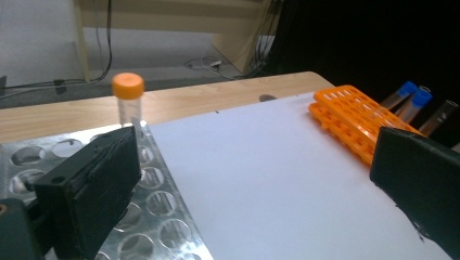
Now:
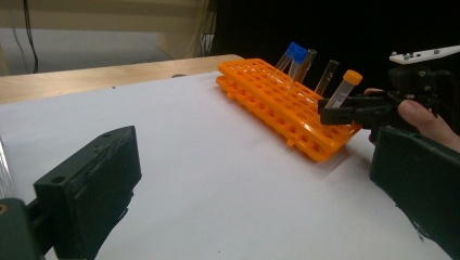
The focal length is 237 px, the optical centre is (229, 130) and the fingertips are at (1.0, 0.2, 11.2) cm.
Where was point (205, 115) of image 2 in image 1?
[303, 147]
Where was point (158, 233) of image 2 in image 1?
out of view
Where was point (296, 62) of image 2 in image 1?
[416, 106]
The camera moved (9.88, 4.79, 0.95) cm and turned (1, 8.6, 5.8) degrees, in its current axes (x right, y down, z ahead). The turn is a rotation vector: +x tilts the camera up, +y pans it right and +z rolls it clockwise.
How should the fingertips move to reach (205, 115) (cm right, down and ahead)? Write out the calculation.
Match in image 1: (303, 147)
Lens distortion: small
Without the rotation = (303, 147) rotated by (-1, -8.6, -5.8) degrees = (267, 145)
Parallax in x = 267 - 205 = 62 px
Pixels from centre = 267 - 229 = 38 px
Depth = (focal length * move right - pixels from centre * move ahead) / parallax = (237 * 9.88 - 38 * 0.95) / 62 = (2341.56 - 36.1) / 62 = 2305.46 / 62 = 37.2 cm
Right of the camera = (x - centre x) * depth / focal length = (205 - 229) * 37.2 / 237 = -3.8 cm
Down from the camera = (y - centre y) * depth / focal length = (115 - 130) * 37.2 / 237 = -2.4 cm
Offset = (right, down, depth) - fingertips = (-3.8, -2.4, 37.2) - (1.0, 0.2, 11.2) = (-4.8, -2.6, 26.0) cm
Between the fingers? no
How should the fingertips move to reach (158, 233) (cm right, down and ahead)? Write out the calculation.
Match in image 1: out of view, so can't triangulate
Depth by eye ≈ 20.8 cm
Right of the camera ≈ -6.3 cm
Down from the camera ≈ 9.2 cm
Offset = (right, down, depth) - fingertips = (-6.3, 9.2, 20.8) - (1.0, 0.2, 11.2) = (-7.3, 9.0, 9.6) cm
Between the fingers? no
